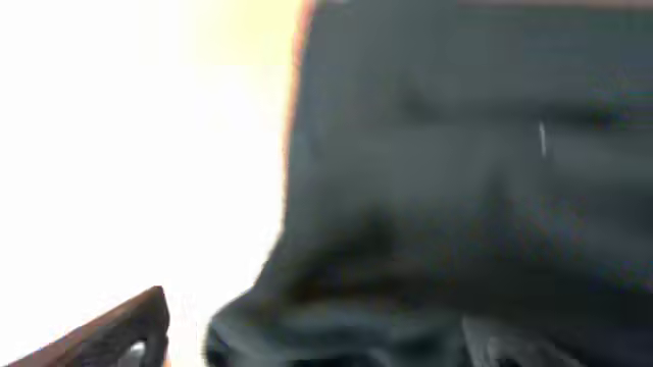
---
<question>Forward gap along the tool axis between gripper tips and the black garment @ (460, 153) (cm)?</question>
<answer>Roughly 6.2 cm.</answer>
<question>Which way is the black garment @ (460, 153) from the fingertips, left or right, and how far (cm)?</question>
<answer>About 5.8 cm to the right, I think.</answer>
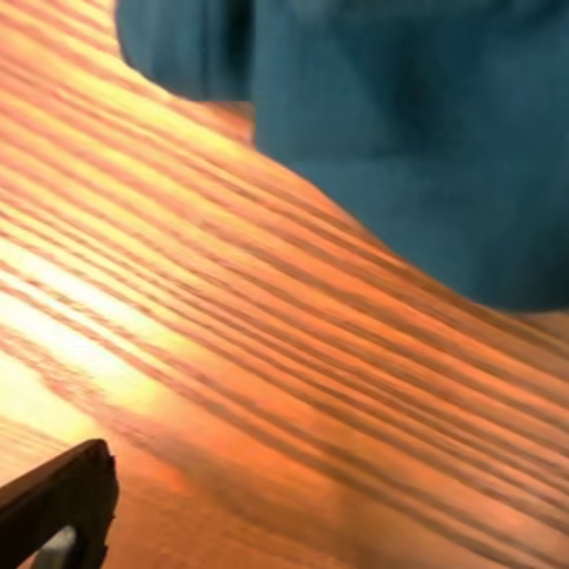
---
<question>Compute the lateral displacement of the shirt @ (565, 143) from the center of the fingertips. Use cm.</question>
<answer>I'd say 6.2 cm to the right.</answer>
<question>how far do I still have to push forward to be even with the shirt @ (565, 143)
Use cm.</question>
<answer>8.5 cm forward.</answer>
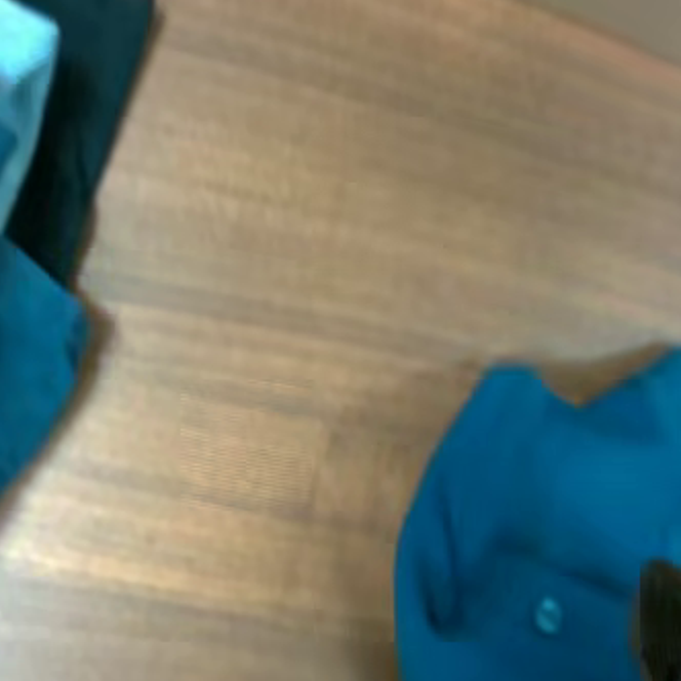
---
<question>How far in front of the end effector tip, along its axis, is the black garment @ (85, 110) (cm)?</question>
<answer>27.9 cm from the fingertips.</answer>
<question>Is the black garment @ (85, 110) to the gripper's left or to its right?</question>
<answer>Left!</answer>
